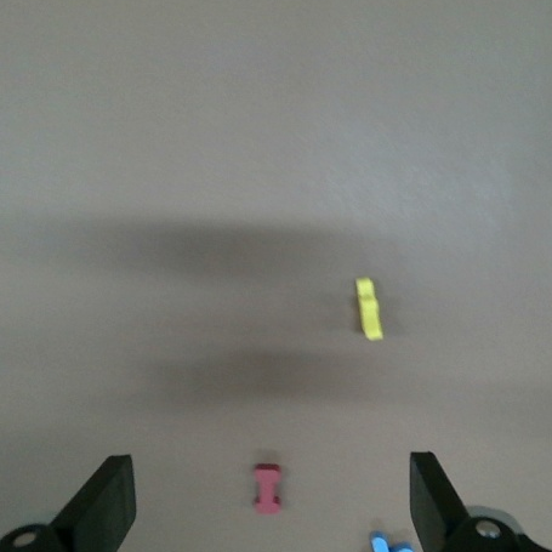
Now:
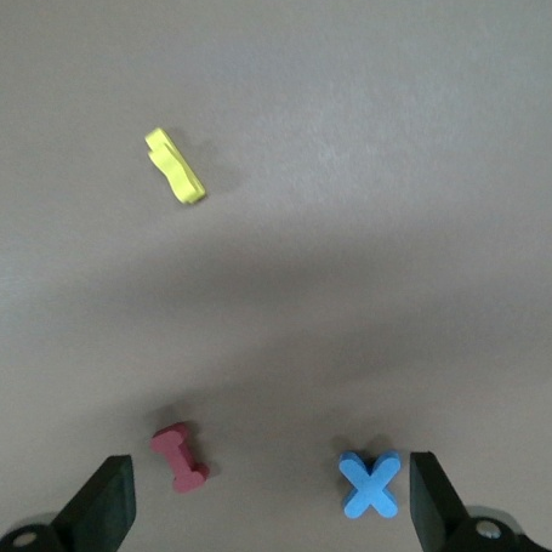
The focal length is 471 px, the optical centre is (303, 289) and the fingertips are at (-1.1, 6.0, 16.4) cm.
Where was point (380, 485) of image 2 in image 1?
out of view
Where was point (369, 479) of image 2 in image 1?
out of view
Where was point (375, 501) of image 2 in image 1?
out of view
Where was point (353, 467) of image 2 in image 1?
[381, 544]
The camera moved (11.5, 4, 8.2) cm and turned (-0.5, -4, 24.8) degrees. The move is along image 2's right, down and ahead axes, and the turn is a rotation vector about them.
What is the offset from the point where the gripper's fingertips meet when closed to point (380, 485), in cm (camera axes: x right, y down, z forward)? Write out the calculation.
Same point in image 1: out of view, so can't triangulate
Depth: about 22.2 cm
Right of the camera = (x - centre x) * depth / focal length = (380 - 303) * 22.2 / 471 = 3.6 cm
Down from the camera = (y - centre y) * depth / focal length = (485 - 289) * 22.2 / 471 = 9.2 cm
From the fingertips = (right, down, depth) - fingertips = (3.6, 9.2, 22.2) - (-1.1, 6.0, 16.4) = (4.7, 3.2, 5.8) cm
Is that point where the fingertips would close? no
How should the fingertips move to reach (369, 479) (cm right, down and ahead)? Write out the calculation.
Same point in image 1: out of view, so can't triangulate
Depth: about 22.1 cm
Right of the camera = (x - centre x) * depth / focal length = (369 - 303) * 22.1 / 471 = 3.1 cm
Down from the camera = (y - centre y) * depth / focal length = (479 - 289) * 22.1 / 471 = 8.9 cm
From the fingertips = (right, down, depth) - fingertips = (3.1, 8.9, 22.1) - (-1.1, 6.0, 16.4) = (4.2, 2.9, 5.7) cm
Is that point where the fingertips would close? no
